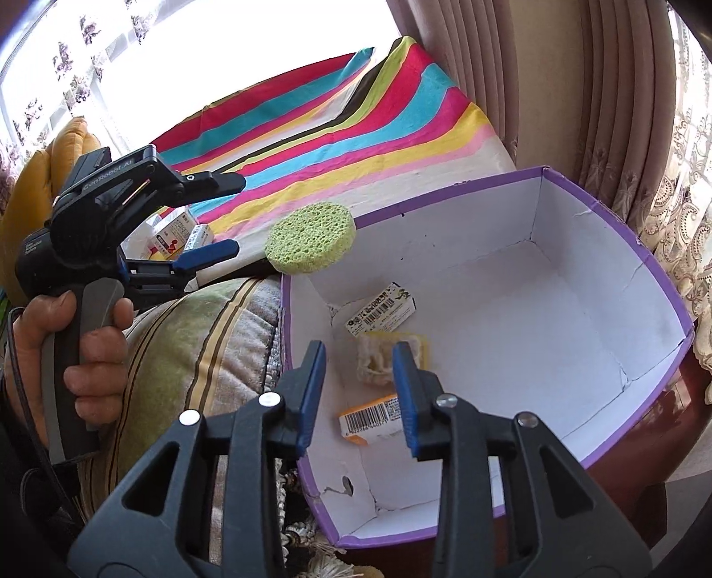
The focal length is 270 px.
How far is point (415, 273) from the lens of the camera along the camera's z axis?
31.3cm

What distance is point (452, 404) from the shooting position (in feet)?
0.238

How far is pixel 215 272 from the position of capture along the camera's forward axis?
0.265 metres

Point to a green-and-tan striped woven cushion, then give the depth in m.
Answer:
(196, 338), 0.159 m

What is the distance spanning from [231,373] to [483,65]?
2.256ft

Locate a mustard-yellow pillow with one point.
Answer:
(40, 178)

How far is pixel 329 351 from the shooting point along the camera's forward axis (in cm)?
27.0

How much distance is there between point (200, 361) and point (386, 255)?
0.666 feet

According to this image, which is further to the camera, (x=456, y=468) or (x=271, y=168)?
(x=271, y=168)

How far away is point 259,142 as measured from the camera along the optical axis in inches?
22.18

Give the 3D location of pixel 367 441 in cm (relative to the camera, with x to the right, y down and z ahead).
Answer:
(0.5, 13.3, 19.2)

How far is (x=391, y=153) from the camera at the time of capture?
33.9 cm

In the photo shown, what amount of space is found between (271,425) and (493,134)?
367 millimetres

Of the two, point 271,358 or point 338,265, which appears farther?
point 338,265

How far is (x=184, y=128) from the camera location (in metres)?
0.588

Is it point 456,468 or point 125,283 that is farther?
point 125,283

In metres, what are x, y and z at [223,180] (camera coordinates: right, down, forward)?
(-0.090, -0.064, 0.157)

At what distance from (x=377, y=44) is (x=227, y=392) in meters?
0.840

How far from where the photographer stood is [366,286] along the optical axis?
31.0cm
